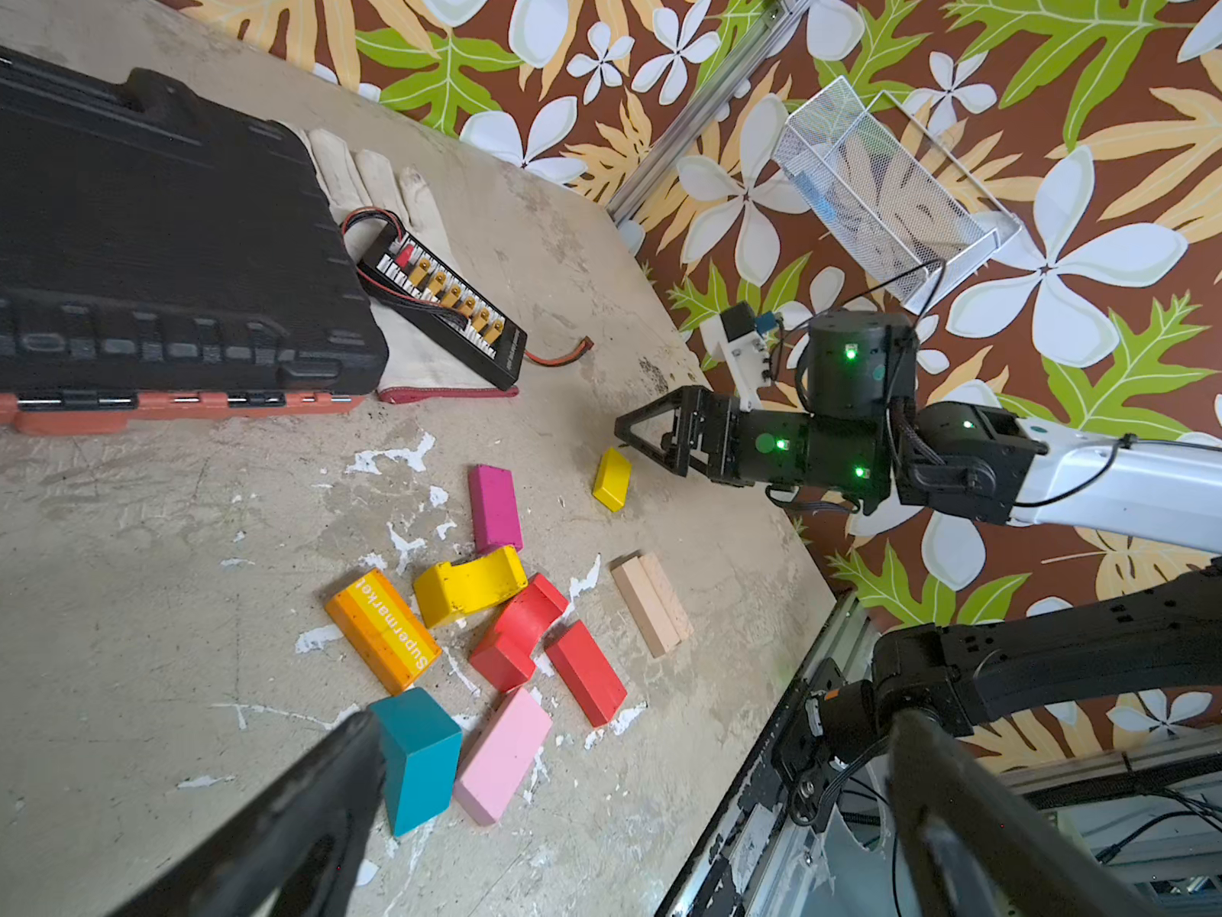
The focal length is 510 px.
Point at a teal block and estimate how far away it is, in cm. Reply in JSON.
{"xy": [417, 727], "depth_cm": 25.1}
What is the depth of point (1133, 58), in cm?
55.8
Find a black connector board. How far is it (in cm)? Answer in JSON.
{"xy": [437, 300], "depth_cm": 40.1}
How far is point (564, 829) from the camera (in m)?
0.299
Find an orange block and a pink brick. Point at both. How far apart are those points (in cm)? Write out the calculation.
Orange block: pixel (371, 613), depth ≈ 26.8 cm
Pink brick: pixel (503, 753), depth ≈ 28.1 cm
Offset across the image ≈ 10.0 cm
Depth offset = 28.1 − 26.8 = 1.3 cm
Total distance = √(offset across the image² + depth offset²) = √(10.0² + 1.3²) = 10.1 cm
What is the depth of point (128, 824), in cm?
18.6
